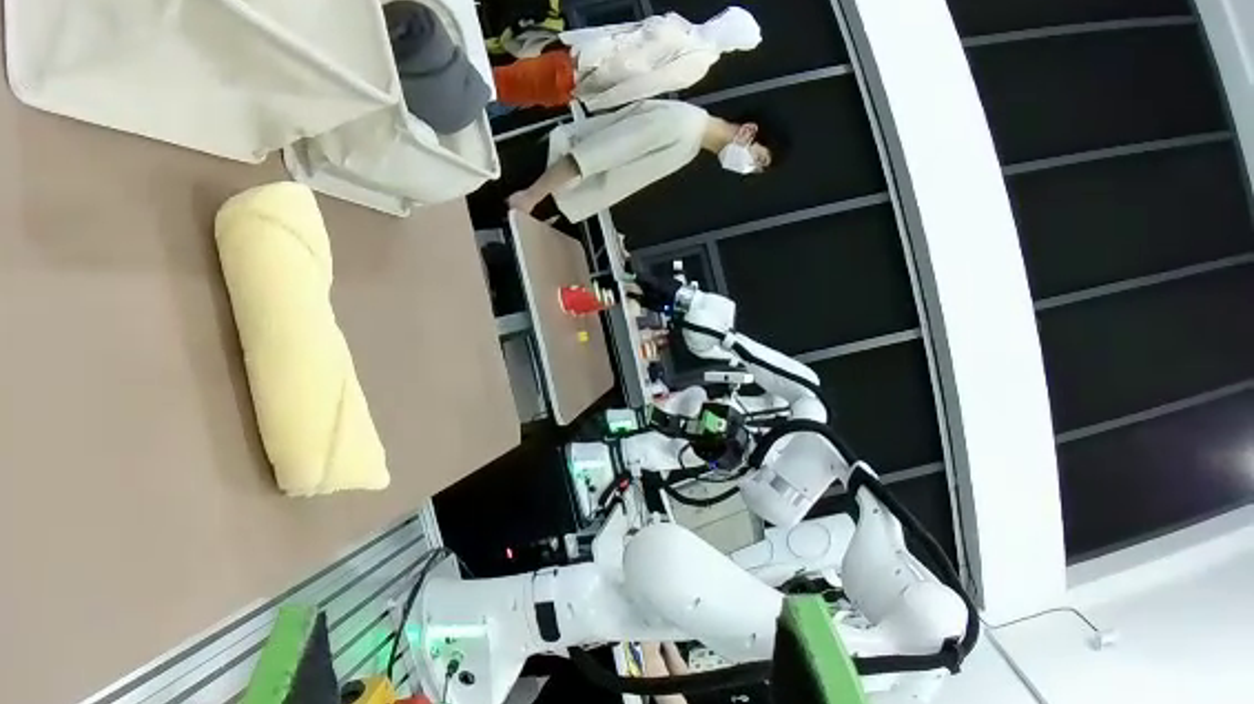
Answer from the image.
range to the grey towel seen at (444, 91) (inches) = 29.8
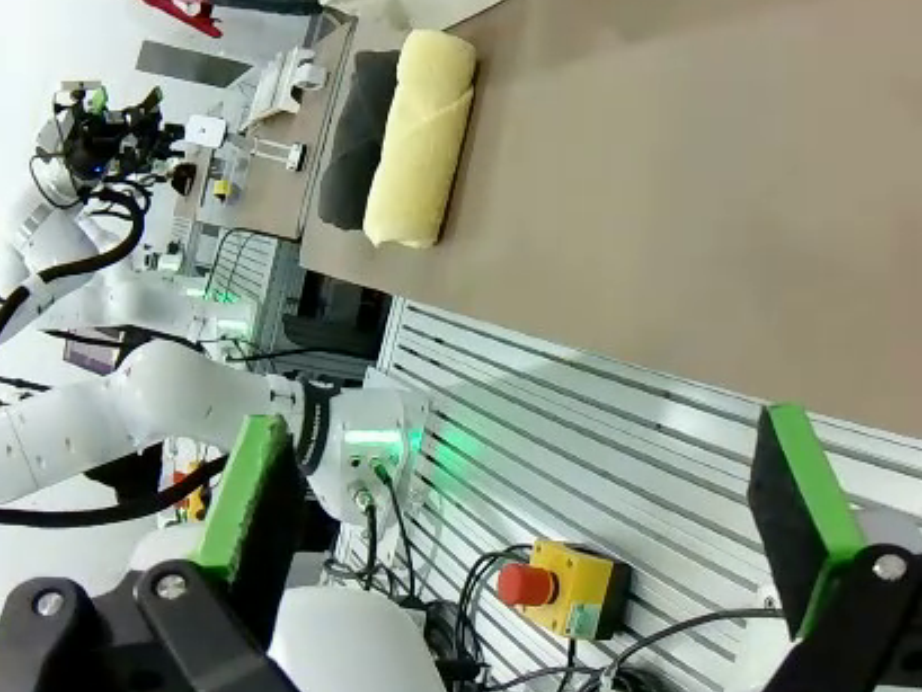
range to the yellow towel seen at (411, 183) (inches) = 30.7
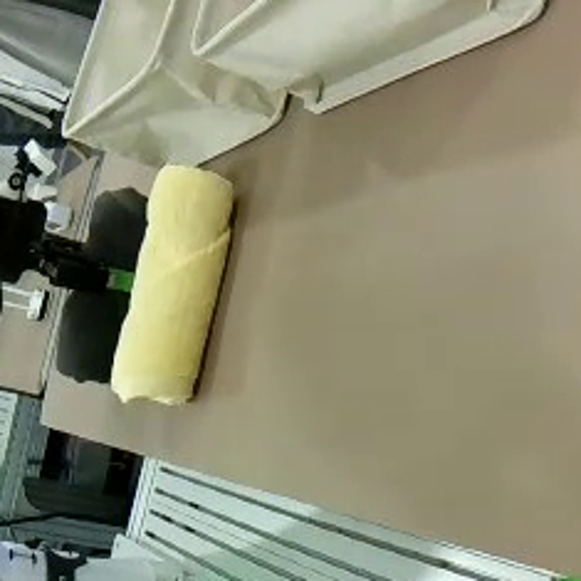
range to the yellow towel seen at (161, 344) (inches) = 30.6
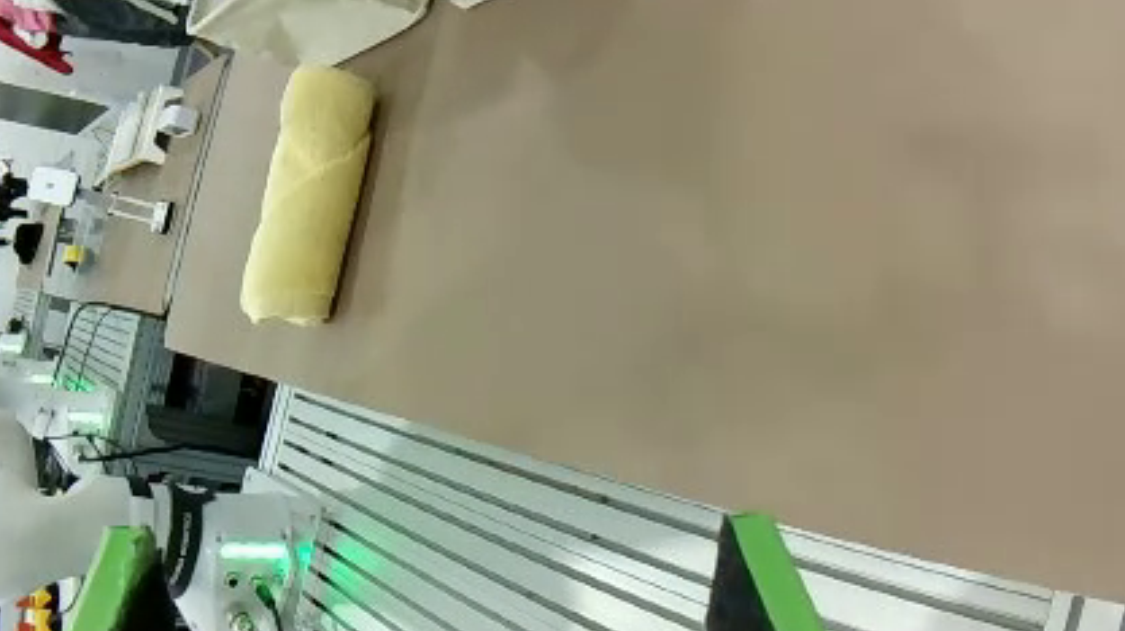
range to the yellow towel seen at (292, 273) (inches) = 30.6
